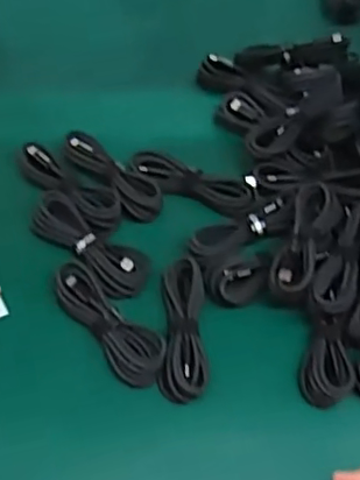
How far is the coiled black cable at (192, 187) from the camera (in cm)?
57.1
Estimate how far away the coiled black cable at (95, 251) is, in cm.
53.1
